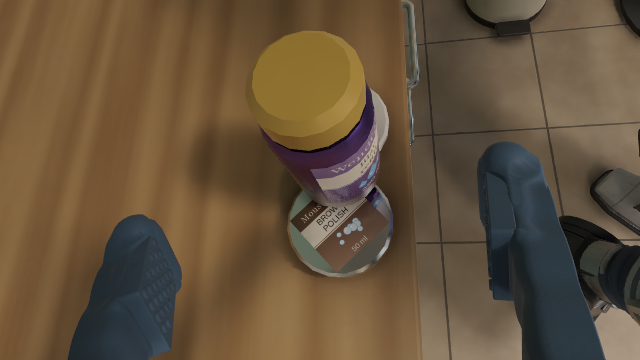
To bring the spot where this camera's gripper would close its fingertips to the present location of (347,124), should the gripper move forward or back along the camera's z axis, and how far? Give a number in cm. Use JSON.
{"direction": "forward", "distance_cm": 4.1}

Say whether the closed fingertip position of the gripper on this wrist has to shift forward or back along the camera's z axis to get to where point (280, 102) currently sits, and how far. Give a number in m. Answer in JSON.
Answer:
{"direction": "forward", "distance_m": 0.037}

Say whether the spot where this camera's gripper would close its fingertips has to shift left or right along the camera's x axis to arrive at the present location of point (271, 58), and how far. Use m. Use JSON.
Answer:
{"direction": "left", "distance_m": 0.021}

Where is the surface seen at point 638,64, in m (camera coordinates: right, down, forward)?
(0.907, -0.329, 1.165)

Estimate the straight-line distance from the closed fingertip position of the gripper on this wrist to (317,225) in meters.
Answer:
0.140

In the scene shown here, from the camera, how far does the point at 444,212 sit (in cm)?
113.3

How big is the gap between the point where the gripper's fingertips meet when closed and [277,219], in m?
0.173

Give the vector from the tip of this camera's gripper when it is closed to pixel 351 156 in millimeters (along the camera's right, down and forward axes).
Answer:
(16, -23, 65)

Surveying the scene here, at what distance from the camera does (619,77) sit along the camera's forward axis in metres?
1.163

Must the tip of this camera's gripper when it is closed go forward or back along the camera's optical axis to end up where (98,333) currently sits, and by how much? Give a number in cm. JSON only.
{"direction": "back", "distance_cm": 4.2}

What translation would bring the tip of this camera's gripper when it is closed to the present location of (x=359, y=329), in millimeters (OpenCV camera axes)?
(27, 87, 135)

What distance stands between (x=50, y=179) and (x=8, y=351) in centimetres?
13.7

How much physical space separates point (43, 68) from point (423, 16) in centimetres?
120.7

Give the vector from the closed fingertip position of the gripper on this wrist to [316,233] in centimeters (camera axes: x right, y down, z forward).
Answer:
(-0.2, 2.4, 13.7)

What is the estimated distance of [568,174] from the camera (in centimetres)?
110.5

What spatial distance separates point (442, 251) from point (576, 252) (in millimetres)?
446

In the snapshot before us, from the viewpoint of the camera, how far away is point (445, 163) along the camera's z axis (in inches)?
46.31

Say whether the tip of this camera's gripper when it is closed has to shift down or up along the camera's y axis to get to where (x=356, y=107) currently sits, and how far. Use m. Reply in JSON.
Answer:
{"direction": "up", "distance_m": 0.042}

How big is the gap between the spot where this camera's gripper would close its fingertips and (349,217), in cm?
13.9

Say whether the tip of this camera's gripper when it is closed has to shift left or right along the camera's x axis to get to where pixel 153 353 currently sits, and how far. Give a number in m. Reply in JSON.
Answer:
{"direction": "left", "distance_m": 0.044}
